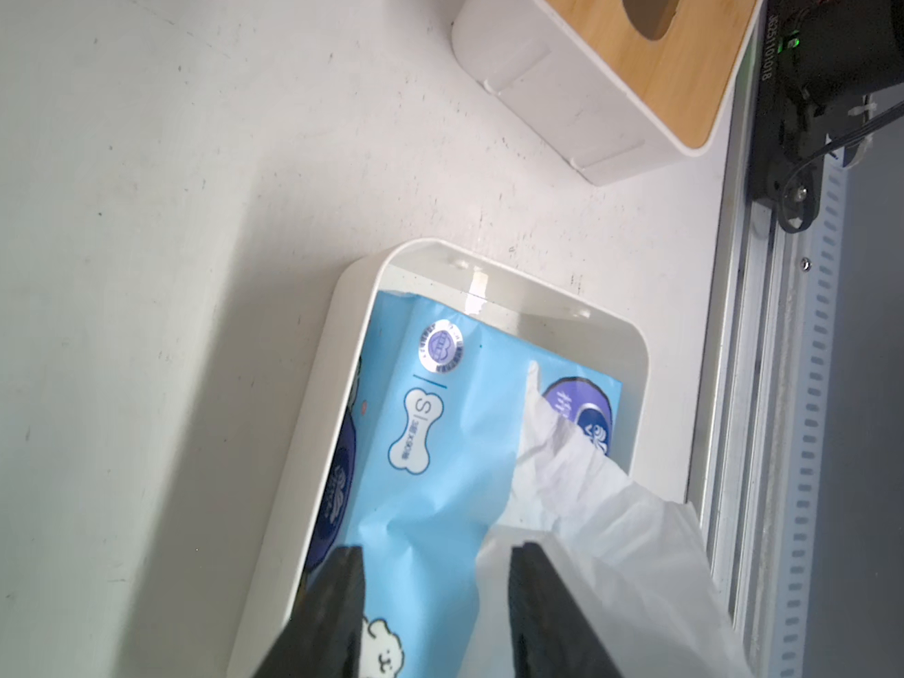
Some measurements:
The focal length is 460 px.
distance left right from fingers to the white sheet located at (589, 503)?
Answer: right by 50 mm
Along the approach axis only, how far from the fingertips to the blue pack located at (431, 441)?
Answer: around 45 mm
